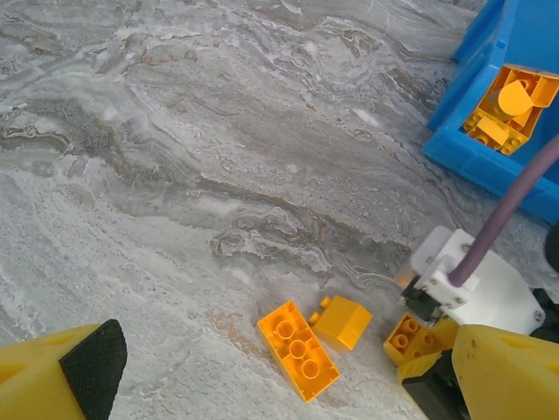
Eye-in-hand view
### If I'm looking through this camera, how far away is the spot at pixel (70,296), in meters? Number only.
0.258

### From this vantage point, how far off is the spot at pixel (340,152), in meters? Number only.
0.362

### How far is the spot at pixel (428,312) from where the picture was taken, in meters? Number only.
0.198

### Checking: how far is the spot at pixel (97,333) from my camera right now, in meters? Number only.
0.083

### Using depth, how far is the spot at pixel (70,296) from the spot at pixel (221,208), in meters? Number only.
0.133

### Compute the depth of the spot at pixel (221,208) in camera coordinates. (in meters) Number only.
0.311

### Estimate, in the real 3D scene, the distance from the spot at pixel (372,155) to the spot at pixel (340,152). (in meters) Number only.
0.035

